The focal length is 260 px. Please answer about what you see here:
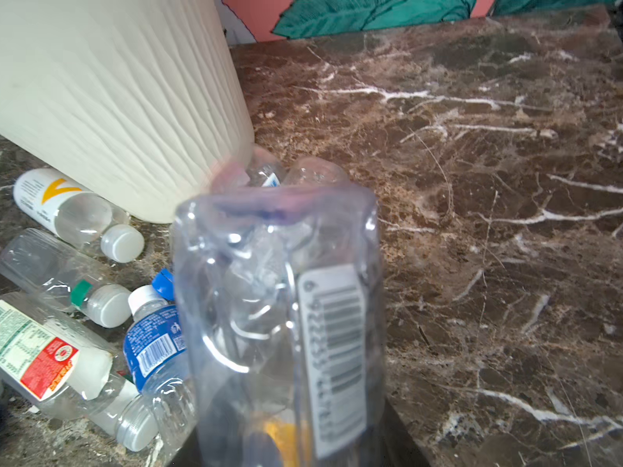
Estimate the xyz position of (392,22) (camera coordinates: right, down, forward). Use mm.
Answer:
(138, -341, 474)

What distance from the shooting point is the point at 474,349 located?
0.775ft

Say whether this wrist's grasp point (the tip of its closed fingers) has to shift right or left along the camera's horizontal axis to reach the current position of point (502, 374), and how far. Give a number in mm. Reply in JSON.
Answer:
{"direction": "right", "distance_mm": 166}

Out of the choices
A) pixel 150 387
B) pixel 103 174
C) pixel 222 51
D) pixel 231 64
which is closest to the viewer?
pixel 150 387

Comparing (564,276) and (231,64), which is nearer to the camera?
(564,276)

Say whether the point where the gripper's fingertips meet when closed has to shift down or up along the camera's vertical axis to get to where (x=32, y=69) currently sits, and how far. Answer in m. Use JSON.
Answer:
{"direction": "up", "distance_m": 0.150}

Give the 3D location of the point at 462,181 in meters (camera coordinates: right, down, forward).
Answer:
(0.170, -0.054, 0.308)

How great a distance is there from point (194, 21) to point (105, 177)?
0.156m

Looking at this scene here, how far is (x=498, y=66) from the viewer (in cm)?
37.4

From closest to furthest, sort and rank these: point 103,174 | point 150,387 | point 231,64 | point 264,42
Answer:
point 150,387 → point 103,174 → point 231,64 → point 264,42

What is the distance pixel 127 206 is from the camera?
299mm

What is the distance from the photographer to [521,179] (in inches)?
11.80

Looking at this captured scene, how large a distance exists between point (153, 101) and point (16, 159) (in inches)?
18.61

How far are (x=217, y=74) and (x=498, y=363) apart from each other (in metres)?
0.360

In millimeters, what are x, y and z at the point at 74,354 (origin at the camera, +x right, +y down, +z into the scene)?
(-216, 104, 223)

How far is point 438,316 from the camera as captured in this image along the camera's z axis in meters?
0.251

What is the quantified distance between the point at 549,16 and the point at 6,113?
24.73 inches

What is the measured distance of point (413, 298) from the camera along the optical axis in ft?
0.857

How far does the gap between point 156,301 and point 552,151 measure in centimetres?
44.9

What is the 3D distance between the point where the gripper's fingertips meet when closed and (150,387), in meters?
0.178

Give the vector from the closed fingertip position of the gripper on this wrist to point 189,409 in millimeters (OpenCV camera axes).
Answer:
(-90, 77, 105)

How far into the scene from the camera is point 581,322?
0.772 ft

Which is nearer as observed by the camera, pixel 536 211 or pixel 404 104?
pixel 536 211

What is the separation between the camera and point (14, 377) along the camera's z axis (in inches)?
8.36

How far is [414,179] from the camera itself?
0.318 metres

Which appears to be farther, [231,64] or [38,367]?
[231,64]

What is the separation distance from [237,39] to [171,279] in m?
0.482
